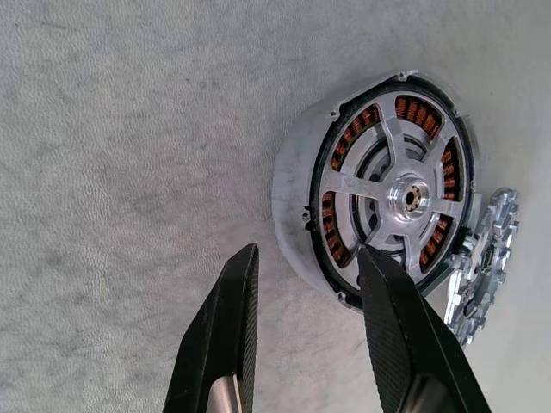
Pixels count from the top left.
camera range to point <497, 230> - 7.6 inches.
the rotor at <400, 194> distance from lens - 4.9 inches.
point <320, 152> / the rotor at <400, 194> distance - 1.5 inches.
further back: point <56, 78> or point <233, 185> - Point <233, 185>.
